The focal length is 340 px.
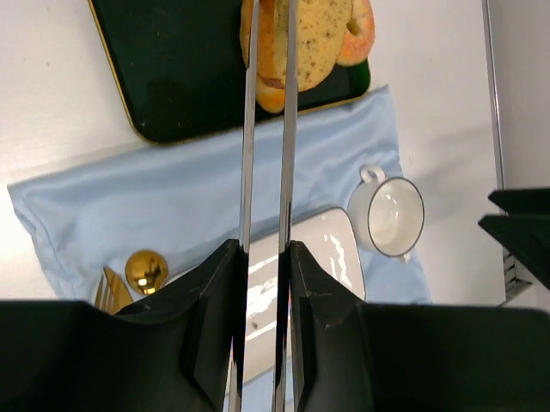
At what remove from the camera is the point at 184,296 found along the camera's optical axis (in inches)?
3.30

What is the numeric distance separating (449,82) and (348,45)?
27.5cm

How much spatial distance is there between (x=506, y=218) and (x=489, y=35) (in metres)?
0.493

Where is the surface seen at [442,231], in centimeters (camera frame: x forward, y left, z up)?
(57.6, -28.7, -3.8)

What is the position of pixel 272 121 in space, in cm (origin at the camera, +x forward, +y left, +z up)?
(38.7, 0.3, 10.1)

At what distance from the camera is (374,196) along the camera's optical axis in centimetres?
42.6

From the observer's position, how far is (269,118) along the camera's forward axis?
0.388 metres

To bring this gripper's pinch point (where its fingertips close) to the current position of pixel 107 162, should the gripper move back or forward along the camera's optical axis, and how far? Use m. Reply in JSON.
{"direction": "forward", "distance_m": 0.163}

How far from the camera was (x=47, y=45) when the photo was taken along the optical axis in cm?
29.8

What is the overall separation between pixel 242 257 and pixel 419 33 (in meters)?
0.535

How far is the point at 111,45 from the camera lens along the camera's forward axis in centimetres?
32.0

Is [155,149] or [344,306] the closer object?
[344,306]

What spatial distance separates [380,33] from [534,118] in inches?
15.30

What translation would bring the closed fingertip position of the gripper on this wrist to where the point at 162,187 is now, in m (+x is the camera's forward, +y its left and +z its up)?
(0.195, 0.108, 0.039)

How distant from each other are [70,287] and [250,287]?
18.3cm

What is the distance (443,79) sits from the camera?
0.552 m

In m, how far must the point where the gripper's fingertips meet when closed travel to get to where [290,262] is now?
0.029

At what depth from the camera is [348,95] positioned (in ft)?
1.480

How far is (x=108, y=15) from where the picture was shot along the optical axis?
319mm

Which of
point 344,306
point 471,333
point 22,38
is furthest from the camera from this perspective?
point 22,38

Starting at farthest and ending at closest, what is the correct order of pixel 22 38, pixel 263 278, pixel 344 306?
1. pixel 263 278
2. pixel 22 38
3. pixel 344 306

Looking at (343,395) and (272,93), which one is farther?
(272,93)

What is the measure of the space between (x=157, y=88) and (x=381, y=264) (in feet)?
1.254

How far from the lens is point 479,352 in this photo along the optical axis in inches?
1.23

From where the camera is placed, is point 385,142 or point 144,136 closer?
point 144,136

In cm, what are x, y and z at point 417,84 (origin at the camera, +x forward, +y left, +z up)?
(52.4, -22.2, 19.5)

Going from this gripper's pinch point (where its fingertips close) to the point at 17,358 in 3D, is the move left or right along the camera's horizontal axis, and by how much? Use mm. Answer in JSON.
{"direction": "left", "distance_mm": 18}
